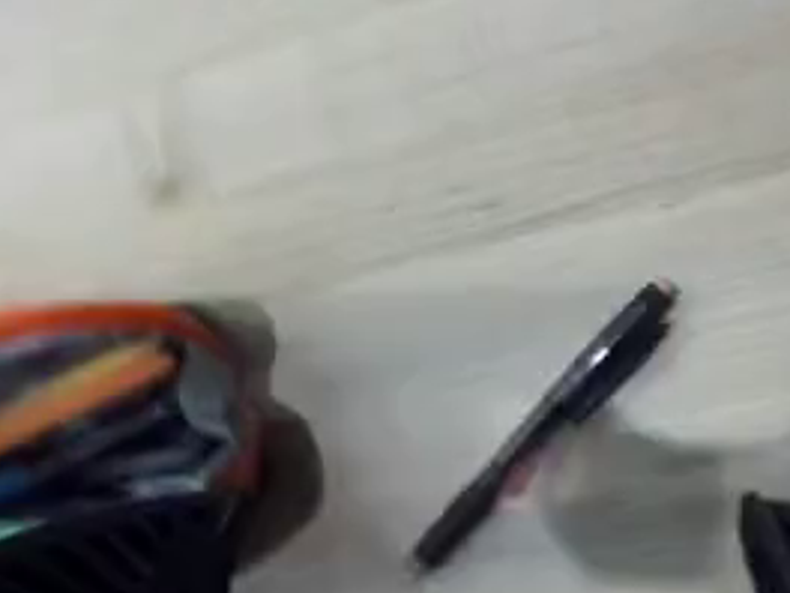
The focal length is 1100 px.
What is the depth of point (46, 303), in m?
0.446
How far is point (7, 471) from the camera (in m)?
0.411
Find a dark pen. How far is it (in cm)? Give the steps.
Pixel: (617, 354)
Edge pixels: (415, 571), (675, 290)
Size in the image = √((675 − 415)² + (571 − 290)²) = 383 px
Real size ≈ 13.6 cm
Distance = focal length × real size ÷ size in the image = 1100 × 13.6 ÷ 383 = 39.1 cm
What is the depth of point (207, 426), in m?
0.381
